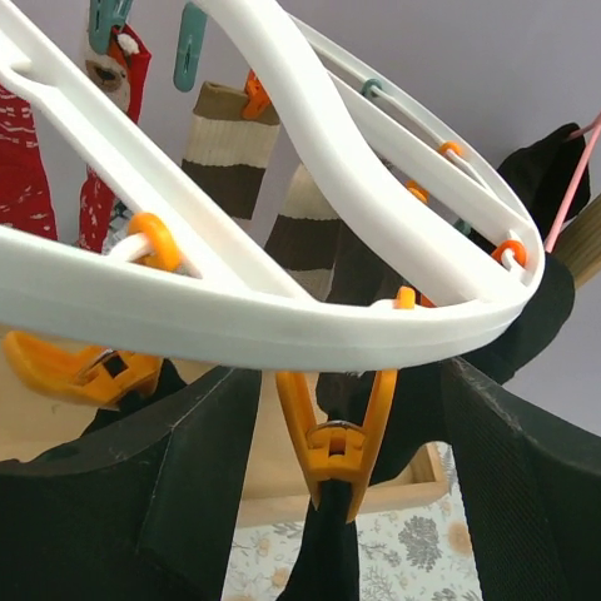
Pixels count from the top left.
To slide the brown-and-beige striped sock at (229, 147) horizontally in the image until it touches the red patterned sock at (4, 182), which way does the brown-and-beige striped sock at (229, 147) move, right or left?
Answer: left
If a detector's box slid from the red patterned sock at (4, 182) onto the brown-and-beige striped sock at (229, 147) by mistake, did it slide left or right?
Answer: right
